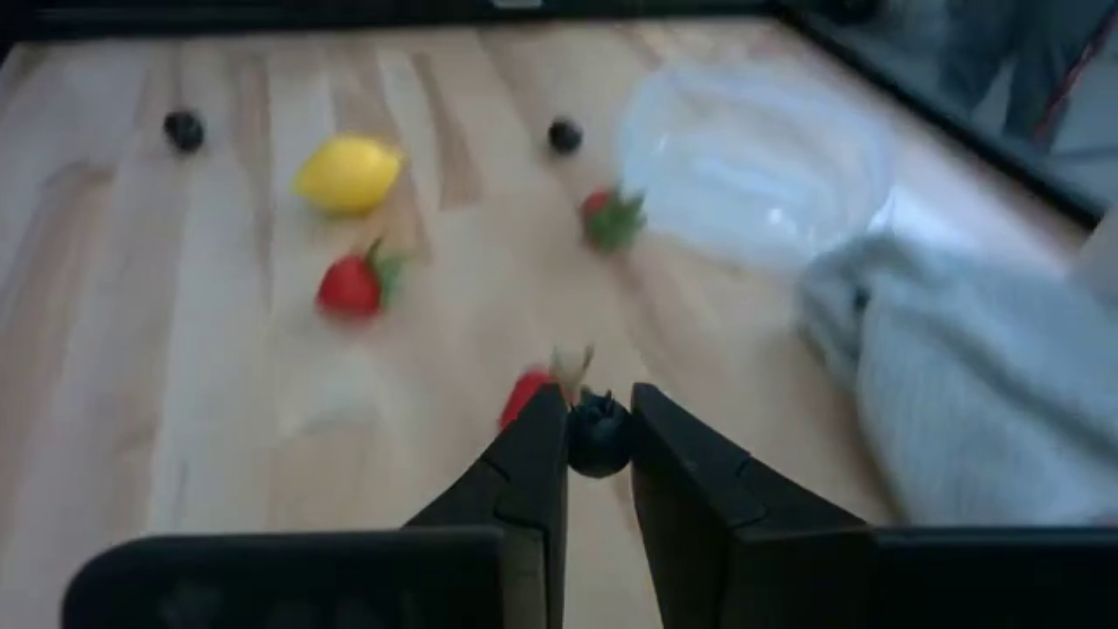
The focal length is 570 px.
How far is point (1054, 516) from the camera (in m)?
0.19
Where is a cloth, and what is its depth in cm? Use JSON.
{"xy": [968, 346], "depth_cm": 23.0}
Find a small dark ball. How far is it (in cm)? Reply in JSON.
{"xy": [184, 131], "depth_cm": 35.9}
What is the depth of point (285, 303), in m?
0.29
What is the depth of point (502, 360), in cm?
27.8
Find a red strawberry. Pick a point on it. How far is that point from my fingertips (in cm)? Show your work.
Where the fingertips would meet: at (614, 410), depth ≈ 10.9 cm
Red strawberry: at (362, 278), depth ≈ 27.5 cm
Ahead = object depth - fingertip depth = 27.5 - 10.9 = 16.6 cm
Right of the fingertips ≈ -10.5 cm
Down from the fingertips ≈ -3.5 cm
Total distance = sqrt(ahead^2 + right^2 + down^2) = sqrt(16.6^2 + (-10.5)^2 + (-3.5)^2) = 20.0 cm
